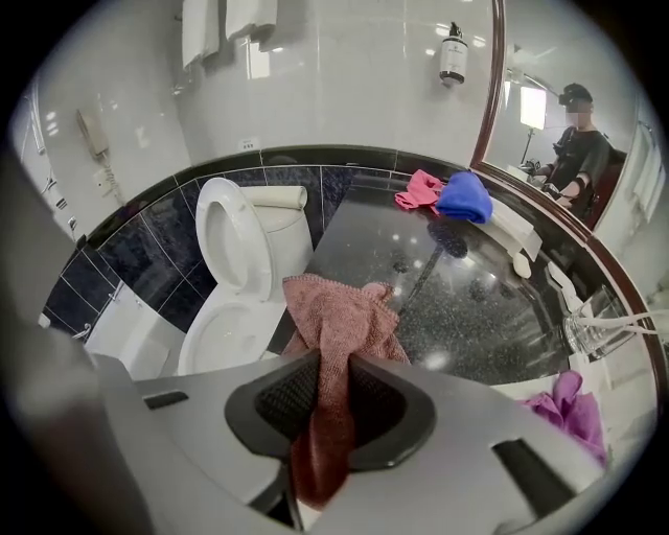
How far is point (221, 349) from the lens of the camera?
1.649ft

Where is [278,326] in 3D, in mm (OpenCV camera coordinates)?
(-53, 51, 136)

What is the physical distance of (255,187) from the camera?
0.545m

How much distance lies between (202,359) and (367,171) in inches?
35.71

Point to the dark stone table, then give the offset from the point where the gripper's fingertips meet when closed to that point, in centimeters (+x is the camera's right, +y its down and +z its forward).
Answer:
(470, 283), offset (18.2, -3.7, 6.2)

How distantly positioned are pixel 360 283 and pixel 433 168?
47.2 centimetres

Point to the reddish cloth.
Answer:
(337, 315)

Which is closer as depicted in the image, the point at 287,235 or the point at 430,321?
the point at 430,321

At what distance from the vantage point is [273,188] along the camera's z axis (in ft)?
1.713

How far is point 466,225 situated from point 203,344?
92.3 cm

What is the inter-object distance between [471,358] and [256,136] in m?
0.759

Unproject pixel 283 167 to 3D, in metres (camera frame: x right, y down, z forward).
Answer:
(-0.191, -0.376, 0.496)

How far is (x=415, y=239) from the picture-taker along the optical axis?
23.0 cm

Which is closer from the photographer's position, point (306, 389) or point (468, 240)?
point (306, 389)

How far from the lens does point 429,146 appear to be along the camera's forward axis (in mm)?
347

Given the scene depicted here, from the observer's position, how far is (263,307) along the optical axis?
0.582 m

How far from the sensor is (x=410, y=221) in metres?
0.271

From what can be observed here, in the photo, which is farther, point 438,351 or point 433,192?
point 433,192

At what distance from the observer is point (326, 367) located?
95mm
